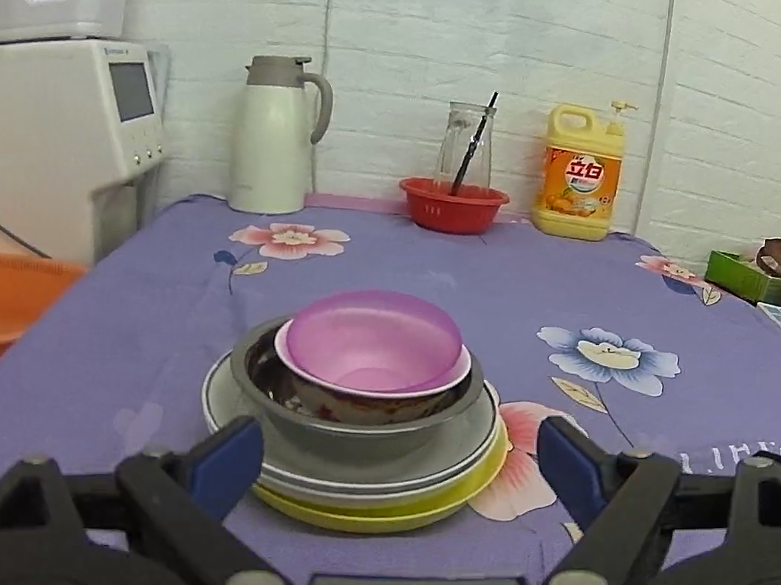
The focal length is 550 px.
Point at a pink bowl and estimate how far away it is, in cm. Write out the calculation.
Position in the image: (377, 344)
Opposite edges: (275, 349), (462, 340)
Apparent size = √((462 - 275)² + (349 - 340)²) = 187 px
True size ≈ 10.8 cm
Distance from the camera = focal length × true size / apparent size = 550 × 10.8 / 187 = 31.8 cm
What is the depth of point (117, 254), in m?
0.58
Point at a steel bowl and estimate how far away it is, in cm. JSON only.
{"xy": [362, 443], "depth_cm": 26.1}
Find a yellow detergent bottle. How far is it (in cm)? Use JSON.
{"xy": [581, 174], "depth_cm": 91.8}
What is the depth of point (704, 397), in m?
0.44
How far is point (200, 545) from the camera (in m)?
0.07
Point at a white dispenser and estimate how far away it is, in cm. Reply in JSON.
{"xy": [34, 148], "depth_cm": 65.3}
